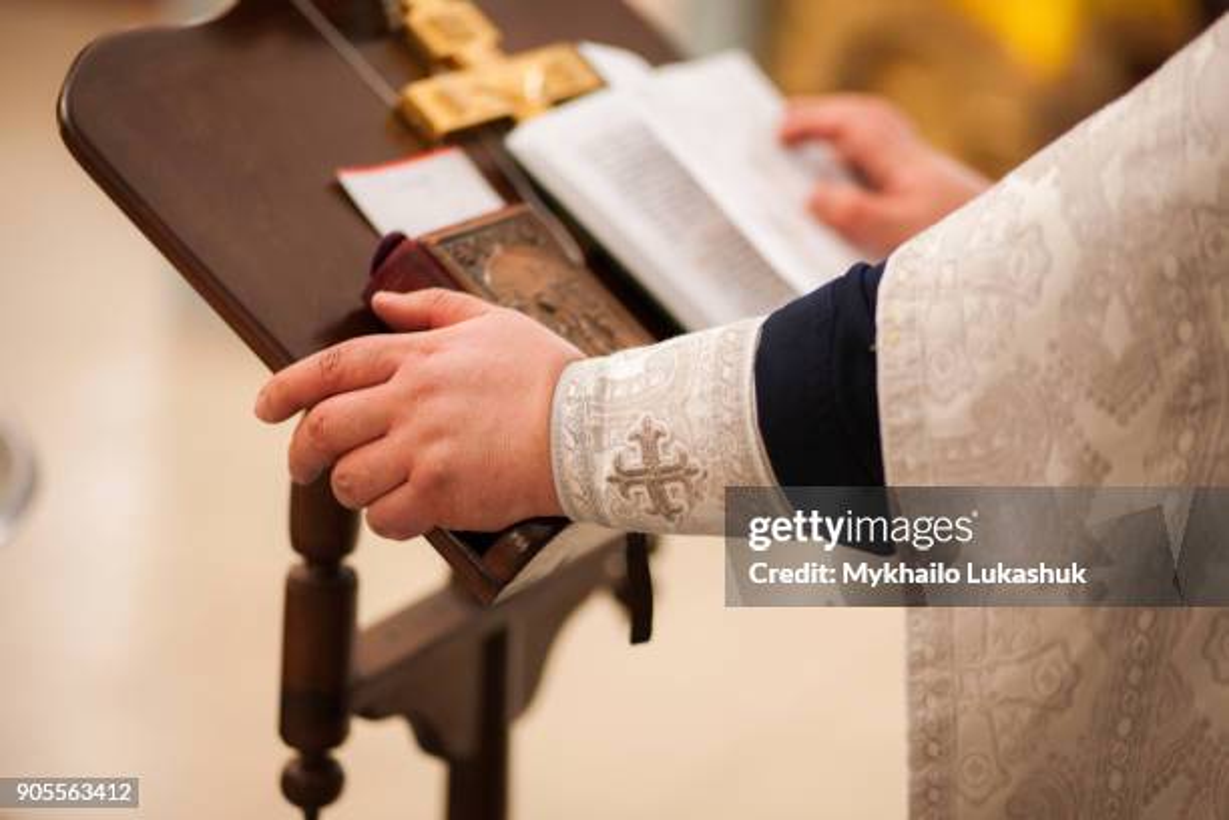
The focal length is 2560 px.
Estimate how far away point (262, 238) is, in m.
1.026
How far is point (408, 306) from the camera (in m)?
1.002
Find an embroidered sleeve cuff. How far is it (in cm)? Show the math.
Location: (659, 433)
Edges: (559, 495), (754, 374)
Size in the image = sqrt((754 - 559)**2 + (495 - 374)**2) = 229 px
Actual size ~ 8.5 cm
Distance = focal length * actual size / size in the image = 2560 * 8.5 / 229 = 95.0 cm
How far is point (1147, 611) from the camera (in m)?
0.939
